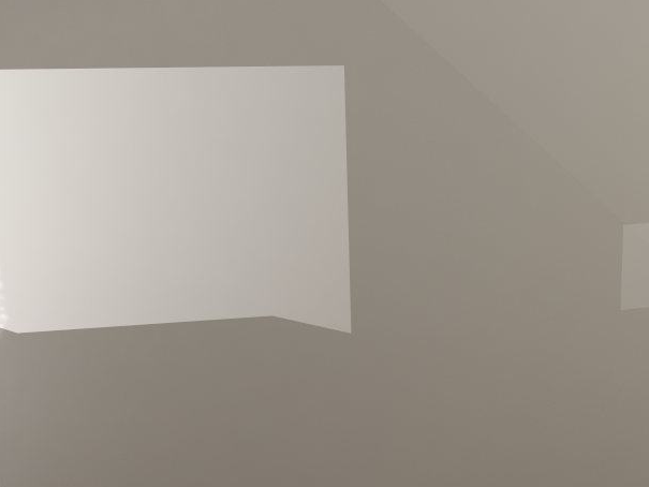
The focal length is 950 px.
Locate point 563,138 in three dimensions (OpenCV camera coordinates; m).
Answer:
(0.79, -0.34, 3.13)

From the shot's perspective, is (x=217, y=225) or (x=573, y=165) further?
(x=573, y=165)

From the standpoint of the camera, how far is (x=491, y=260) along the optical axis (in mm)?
3135

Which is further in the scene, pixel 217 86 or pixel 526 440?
pixel 526 440

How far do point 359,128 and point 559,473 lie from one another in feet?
4.66

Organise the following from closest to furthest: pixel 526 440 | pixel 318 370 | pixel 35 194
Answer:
pixel 35 194
pixel 318 370
pixel 526 440

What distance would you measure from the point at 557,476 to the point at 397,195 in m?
1.18

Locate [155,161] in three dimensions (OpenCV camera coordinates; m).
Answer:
(-0.50, -0.24, 2.84)

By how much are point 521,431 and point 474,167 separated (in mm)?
936

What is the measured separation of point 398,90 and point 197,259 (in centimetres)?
81

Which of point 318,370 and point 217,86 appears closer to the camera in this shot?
point 217,86

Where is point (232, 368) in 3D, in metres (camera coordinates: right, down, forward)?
(-0.29, 0.39, 2.98)

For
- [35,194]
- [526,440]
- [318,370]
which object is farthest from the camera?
[526,440]

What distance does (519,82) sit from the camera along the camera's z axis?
306 cm

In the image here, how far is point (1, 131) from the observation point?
107 inches

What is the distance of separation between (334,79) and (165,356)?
993 millimetres

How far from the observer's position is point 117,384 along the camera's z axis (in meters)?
2.91

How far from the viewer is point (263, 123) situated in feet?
9.49

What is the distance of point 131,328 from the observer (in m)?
2.89

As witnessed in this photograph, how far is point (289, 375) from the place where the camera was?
9.94 ft

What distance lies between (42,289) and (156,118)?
0.60 meters

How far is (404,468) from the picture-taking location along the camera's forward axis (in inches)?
125

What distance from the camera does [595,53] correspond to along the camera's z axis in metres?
3.11
